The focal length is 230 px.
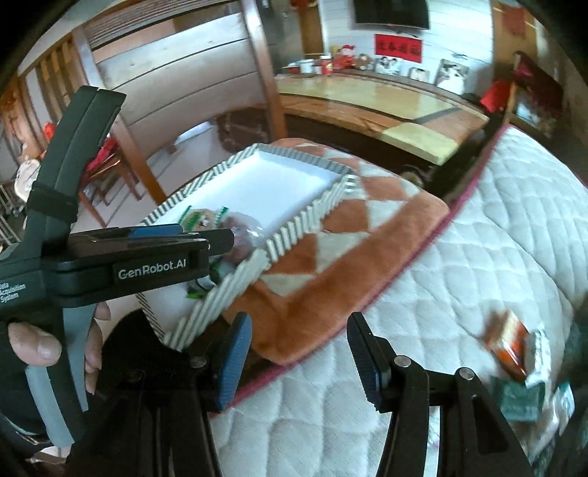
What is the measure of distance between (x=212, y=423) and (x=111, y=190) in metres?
2.324

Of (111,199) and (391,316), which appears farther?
(111,199)

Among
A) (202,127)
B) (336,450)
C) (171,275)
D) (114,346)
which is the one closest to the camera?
(171,275)

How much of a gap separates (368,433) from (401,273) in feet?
0.641

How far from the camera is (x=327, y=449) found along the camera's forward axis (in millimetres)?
161

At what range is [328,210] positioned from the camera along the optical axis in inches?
11.88

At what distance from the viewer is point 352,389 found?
0.649ft

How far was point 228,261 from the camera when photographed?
0.254m

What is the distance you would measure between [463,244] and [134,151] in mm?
589

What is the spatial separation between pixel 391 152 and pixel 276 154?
319 millimetres

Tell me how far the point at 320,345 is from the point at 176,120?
470mm

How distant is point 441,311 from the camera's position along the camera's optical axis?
227 millimetres

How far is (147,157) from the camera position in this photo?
34.2 centimetres

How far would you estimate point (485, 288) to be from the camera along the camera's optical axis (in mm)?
229

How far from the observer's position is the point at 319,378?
0.211 metres

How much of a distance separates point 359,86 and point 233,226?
109.4cm

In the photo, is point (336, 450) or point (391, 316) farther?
point (391, 316)

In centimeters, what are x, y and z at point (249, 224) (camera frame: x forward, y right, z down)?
(24.8, -5.1, -4.0)

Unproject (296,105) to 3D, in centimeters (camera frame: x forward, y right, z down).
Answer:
(67.7, 0.2, -55.9)

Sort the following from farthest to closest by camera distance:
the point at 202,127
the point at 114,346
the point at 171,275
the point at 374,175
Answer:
the point at 202,127
the point at 374,175
the point at 114,346
the point at 171,275

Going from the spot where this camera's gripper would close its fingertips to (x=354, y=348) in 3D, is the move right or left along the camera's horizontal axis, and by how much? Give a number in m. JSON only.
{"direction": "right", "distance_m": 0.027}

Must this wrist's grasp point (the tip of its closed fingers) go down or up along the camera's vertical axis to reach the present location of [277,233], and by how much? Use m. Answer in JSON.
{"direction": "up", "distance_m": 0.065}

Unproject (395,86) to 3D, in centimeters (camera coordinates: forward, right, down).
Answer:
(89.7, 55.8, -97.8)

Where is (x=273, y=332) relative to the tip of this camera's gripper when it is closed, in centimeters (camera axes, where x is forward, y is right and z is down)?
(8.9, -2.4, 3.6)

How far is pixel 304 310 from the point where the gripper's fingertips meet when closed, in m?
0.102

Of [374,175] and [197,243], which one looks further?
[374,175]

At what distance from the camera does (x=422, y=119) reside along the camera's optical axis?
0.528 m
